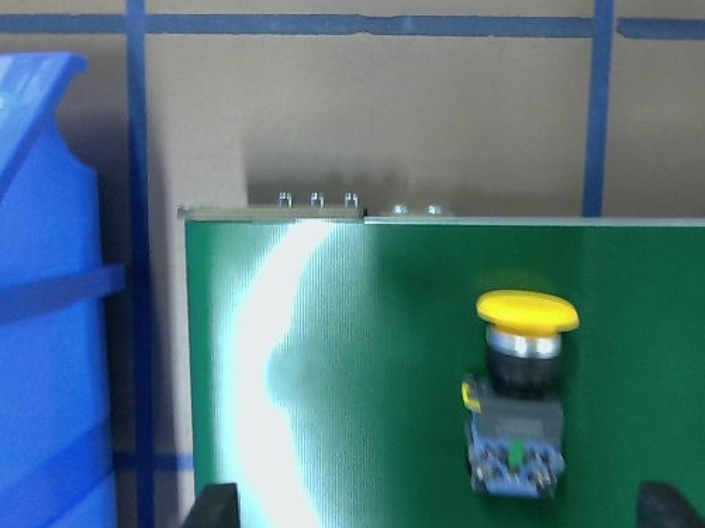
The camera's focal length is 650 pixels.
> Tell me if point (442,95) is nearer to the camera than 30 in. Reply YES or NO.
YES
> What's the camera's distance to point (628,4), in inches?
12.5 in
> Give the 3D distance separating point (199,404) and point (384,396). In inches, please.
3.2 in
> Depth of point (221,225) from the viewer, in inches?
11.1 in
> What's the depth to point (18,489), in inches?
11.3 in
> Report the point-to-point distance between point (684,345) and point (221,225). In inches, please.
7.9 in
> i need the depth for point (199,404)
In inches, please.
11.5 in
